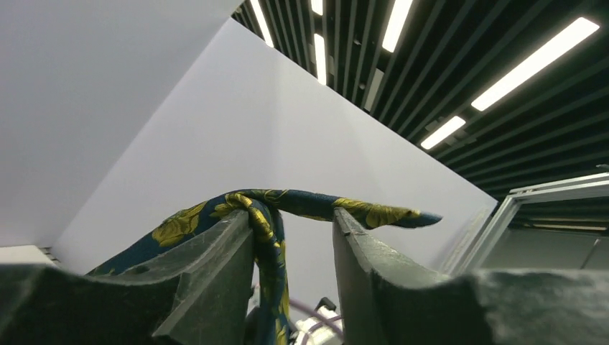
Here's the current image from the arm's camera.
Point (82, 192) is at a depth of 37.5 inches.
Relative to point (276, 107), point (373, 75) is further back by 85.5 inches.
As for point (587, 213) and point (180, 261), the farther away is point (587, 213).
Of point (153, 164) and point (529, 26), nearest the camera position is point (153, 164).
